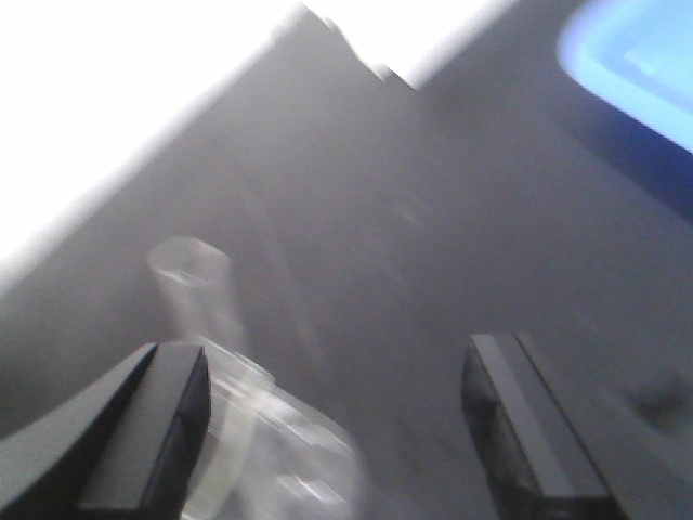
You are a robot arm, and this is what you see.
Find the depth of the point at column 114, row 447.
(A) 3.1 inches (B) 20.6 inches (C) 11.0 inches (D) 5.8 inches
A
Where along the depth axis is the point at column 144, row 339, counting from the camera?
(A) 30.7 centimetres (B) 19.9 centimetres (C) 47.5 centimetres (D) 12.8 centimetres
C
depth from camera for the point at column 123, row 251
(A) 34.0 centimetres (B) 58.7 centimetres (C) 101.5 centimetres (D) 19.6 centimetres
B
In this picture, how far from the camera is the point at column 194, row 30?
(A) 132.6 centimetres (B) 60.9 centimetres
B
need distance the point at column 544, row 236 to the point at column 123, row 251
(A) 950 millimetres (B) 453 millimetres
B
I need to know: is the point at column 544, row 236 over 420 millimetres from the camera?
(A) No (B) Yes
A
